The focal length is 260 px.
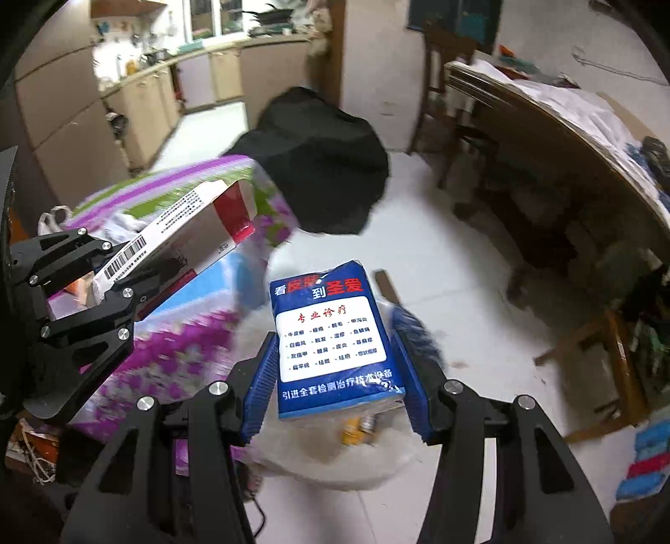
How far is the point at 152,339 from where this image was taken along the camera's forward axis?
0.251m

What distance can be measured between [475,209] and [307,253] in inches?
32.71

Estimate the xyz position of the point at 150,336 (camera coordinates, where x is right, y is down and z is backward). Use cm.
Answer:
(-22.9, 7.9, -25.2)

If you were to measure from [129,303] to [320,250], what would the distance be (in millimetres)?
913

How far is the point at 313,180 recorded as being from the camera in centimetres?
106.6

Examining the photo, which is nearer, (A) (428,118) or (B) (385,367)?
(B) (385,367)

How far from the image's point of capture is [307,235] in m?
1.058

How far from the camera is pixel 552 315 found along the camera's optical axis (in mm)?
827

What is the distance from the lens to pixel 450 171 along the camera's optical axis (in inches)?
57.42

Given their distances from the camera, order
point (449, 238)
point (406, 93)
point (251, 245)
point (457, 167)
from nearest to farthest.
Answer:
point (251, 245) < point (449, 238) < point (406, 93) < point (457, 167)

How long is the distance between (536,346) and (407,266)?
63.7 centimetres

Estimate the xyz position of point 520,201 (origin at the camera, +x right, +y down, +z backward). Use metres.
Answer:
(0.849, -0.329, -0.927)

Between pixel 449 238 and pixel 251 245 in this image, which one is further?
pixel 449 238

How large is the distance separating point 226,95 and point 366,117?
2.097 meters

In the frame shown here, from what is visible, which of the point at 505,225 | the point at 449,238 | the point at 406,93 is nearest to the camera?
the point at 505,225

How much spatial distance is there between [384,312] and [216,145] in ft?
6.508

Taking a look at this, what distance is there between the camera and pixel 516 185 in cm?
95.0

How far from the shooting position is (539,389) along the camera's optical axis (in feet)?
2.107

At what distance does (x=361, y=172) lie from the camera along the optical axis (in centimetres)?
118.1

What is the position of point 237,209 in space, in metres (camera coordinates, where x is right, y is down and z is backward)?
(-0.064, -0.041, -0.157)

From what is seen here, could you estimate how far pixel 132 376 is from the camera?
8.61 inches

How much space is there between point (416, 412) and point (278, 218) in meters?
0.580

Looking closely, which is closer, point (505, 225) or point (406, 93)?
point (505, 225)
